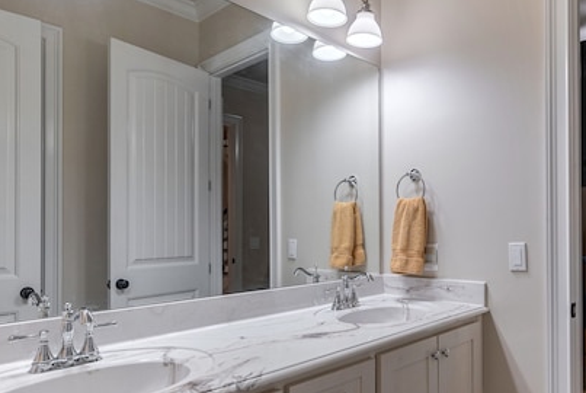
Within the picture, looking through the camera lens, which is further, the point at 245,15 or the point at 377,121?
the point at 377,121

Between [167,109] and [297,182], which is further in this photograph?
[297,182]

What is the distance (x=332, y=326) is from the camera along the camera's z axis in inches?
61.0

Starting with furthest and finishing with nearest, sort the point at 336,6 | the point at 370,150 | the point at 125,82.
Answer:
1. the point at 370,150
2. the point at 336,6
3. the point at 125,82

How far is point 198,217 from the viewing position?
5.46 feet

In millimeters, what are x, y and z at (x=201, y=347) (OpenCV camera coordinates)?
(-248, 416, 1313)

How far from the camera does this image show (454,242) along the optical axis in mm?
1917

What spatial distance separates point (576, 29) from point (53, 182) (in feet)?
5.83

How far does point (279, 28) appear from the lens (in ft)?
6.25

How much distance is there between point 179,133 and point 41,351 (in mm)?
780

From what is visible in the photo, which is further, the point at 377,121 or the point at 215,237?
the point at 377,121

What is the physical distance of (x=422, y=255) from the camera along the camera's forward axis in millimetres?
1966

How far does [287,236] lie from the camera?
6.40 ft

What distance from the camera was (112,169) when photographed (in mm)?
1474

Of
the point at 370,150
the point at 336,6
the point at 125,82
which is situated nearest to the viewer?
the point at 125,82

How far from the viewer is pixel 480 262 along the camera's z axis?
183 centimetres

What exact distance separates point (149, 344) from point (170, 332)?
0.11m

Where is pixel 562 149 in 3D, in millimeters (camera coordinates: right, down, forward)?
(963, -170, 1593)

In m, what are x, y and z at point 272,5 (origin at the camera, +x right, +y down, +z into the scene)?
(-0.07, -0.73, 1.86)

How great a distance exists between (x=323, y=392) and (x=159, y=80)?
1.10m

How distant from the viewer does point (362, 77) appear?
2245mm

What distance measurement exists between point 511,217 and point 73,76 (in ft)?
5.08

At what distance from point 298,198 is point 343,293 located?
44 cm
